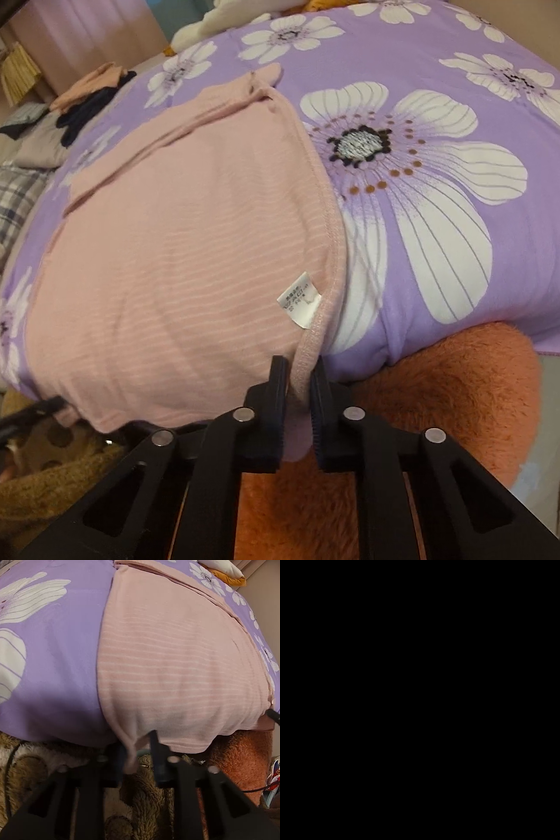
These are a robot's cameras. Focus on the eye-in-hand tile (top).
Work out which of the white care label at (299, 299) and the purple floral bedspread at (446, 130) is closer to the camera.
the white care label

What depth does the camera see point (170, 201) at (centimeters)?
19.4cm

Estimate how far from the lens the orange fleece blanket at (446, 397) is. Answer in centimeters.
10.6cm

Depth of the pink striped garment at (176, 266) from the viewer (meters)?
0.156m

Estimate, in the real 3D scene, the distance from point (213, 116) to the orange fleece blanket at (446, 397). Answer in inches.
13.2in

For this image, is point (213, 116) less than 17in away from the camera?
yes

